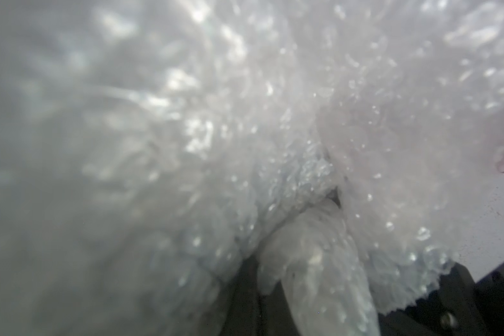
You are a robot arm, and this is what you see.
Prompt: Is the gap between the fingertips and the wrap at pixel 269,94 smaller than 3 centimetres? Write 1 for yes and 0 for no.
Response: 0

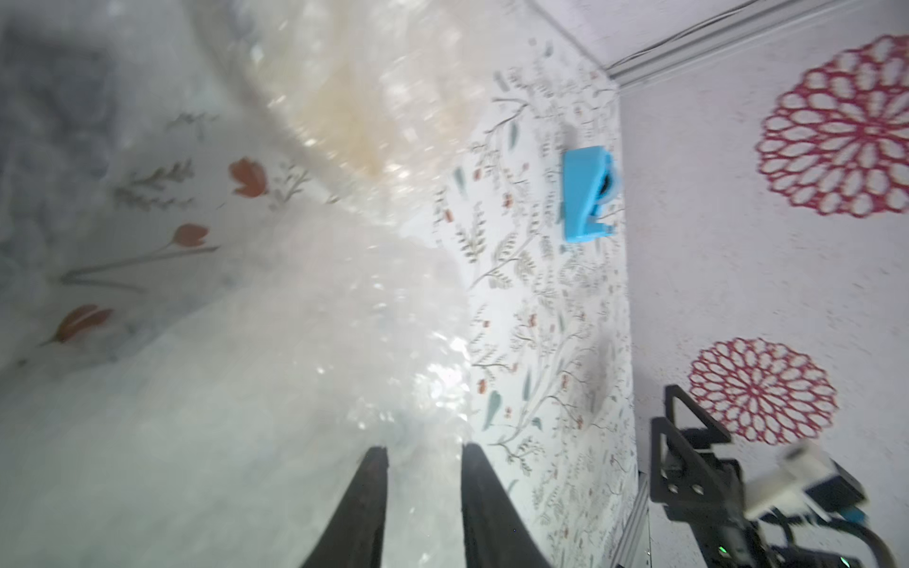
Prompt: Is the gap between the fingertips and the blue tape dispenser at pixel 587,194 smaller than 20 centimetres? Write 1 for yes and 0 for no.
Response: 0

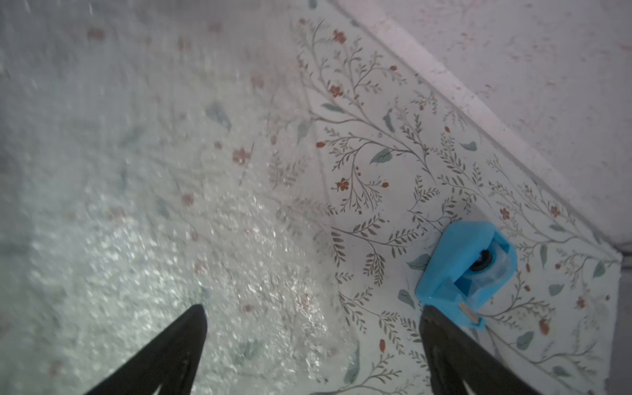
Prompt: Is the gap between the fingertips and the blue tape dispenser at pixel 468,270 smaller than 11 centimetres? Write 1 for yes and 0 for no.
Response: 0

